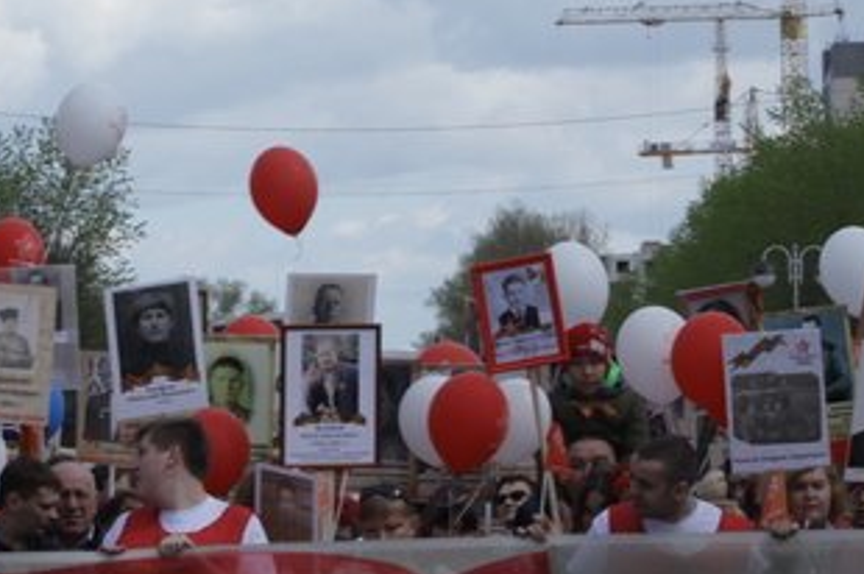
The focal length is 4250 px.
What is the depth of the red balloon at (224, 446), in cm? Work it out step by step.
Endpoints: (217, 406), (229, 497)
Physical size ≈ 36.2 cm
Apparent size = sqrt((229 - 217)^2 + (497 - 406)^2) = 92 px
Depth = focal length * physical size / apparent size = 4250 * 36.2 / 92 = 1672.3 cm
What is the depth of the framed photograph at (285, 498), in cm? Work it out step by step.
Endpoints: (285, 466), (285, 543)
Physical size ≈ 26.8 cm
Apparent size = 543 - 466 = 77 px
Depth = focal length * physical size / apparent size = 4250 * 26.8 / 77 = 1479.2 cm
